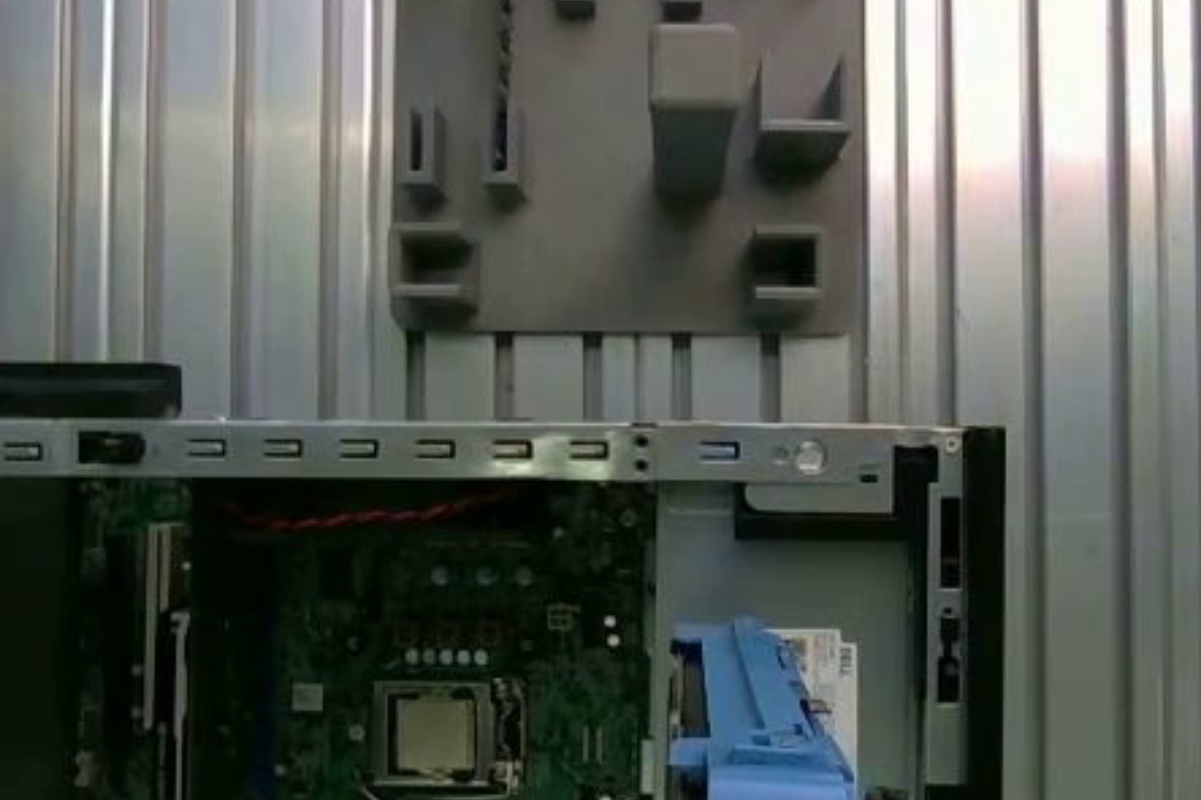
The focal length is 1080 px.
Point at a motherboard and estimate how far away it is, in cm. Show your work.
Location: (361, 703)
Endpoints: (77, 770), (646, 777)
Size in the image = sqrt((646 - 77)^2 + (777 - 770)^2) = 569 px
Physical size: about 24.4 cm
Depth = focal length * physical size / size in the image = 1080 * 24.4 / 569 = 46.3 cm
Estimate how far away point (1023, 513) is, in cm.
48.3
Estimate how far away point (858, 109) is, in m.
0.484
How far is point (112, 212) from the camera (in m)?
0.480
